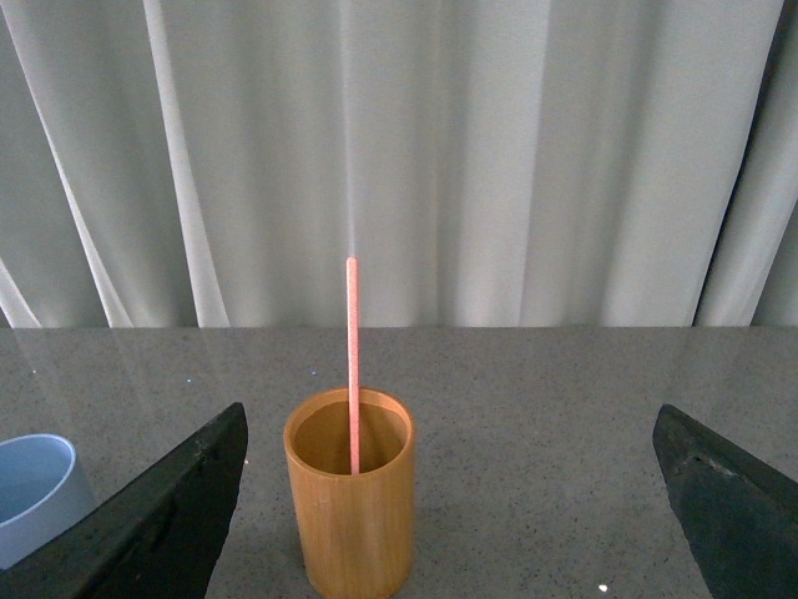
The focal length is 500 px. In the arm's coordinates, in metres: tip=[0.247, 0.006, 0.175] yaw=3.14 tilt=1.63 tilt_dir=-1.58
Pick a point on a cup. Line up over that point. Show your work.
Cup: at (353, 517)
Where the gripper would land: below the image
Error right in the image ≈ -0.040 m
Error up in the image ≈ 0.126 m
Image right, in the arm's axes = (cos(yaw), sin(yaw)) = (cos(3.14), sin(3.14)) = (-1.000, 0.002)
Image up, in the arm's axes = (-sin(yaw), cos(yaw)) = (-0.002, -1.000)
Move = error right · image right + error up · image up = -0.040 · (-1.000, 0.002) + 0.126 · (-0.002, -1.000) = (0.040, -0.126) m
Target = tip + move = (0.247, 0.006) + (0.040, -0.126) = (0.287, -0.120) m
Distance to move = √(0.040² + (-0.126)²) = 0.132 m
Lined up already (within 0.02 m)? 0.132 ≥ 0.02, so no
